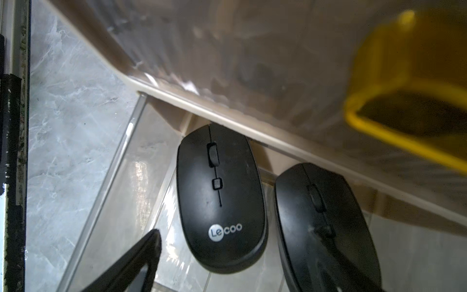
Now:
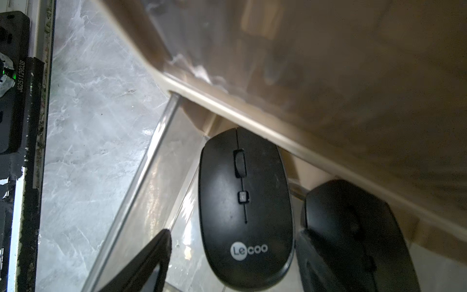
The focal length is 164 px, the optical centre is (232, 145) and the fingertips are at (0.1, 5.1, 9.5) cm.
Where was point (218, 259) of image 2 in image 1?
[198, 243]
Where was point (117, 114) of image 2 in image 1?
[101, 123]
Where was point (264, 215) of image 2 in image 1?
[237, 198]
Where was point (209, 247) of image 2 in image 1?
[189, 233]
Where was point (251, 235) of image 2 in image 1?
[226, 216]
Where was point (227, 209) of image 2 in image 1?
[203, 196]
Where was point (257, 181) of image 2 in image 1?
[229, 168]
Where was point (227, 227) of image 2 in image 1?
[204, 212]
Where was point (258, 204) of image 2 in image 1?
[231, 188]
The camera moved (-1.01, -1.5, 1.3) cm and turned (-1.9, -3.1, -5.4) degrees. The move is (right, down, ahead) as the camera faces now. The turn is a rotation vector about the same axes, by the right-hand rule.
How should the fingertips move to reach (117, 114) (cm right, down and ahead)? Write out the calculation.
In image 1: (101, 123)
Lens distortion: small
With the camera's turn undone = (101, 123) rotated by (1.9, 3.1, 5.4) degrees = (117, 107)
Shift in y = 107 - 114 = -7 px, too small to triangulate
Depth by eye ≈ 22.7 cm
Right of the camera ≈ -15.9 cm
Down from the camera ≈ -3.9 cm
Offset = (right, down, depth) - fingertips = (-15.9, -3.9, 22.7) - (0.1, 5.1, 9.5) = (-16.0, -9.0, 13.2) cm
Would the fingertips close on that exact spot? no
